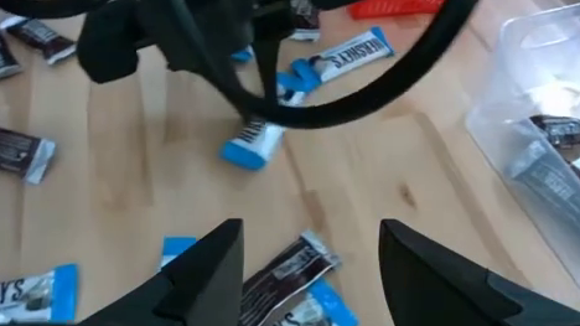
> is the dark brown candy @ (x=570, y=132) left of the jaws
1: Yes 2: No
2
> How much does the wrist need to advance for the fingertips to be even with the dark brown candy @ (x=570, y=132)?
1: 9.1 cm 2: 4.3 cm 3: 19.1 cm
3
